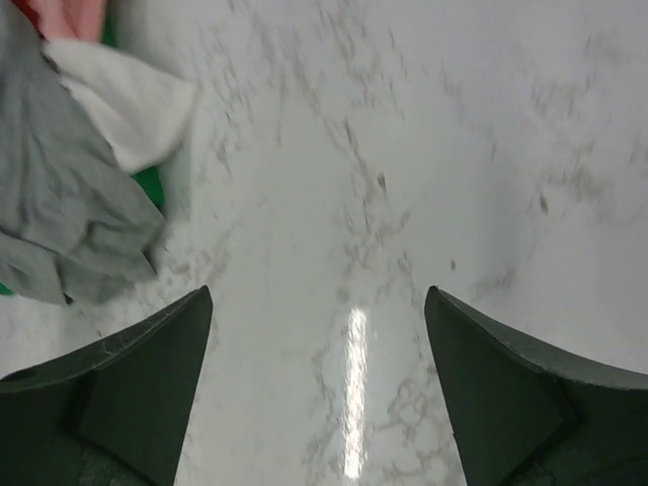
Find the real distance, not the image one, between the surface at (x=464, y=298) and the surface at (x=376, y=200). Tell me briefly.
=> Just about 4.3in.
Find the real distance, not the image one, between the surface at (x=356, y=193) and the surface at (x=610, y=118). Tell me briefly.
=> Just about 7.8in.
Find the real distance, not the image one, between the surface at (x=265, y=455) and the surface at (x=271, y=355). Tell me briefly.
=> Just about 3.5in.
